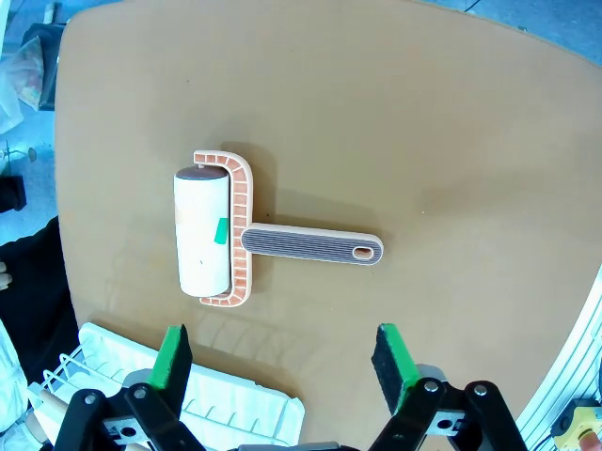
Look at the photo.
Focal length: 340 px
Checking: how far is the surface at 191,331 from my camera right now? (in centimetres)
It's 36.6 centimetres away.
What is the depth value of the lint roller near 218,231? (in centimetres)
Estimated at 26.2 centimetres.
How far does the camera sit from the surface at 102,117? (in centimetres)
The depth is 29.6 centimetres.
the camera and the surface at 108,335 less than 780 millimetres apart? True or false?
true
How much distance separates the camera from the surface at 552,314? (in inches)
Roughly 9.8 inches.
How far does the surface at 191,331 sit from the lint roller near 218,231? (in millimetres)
About 165 millimetres, straight-line.
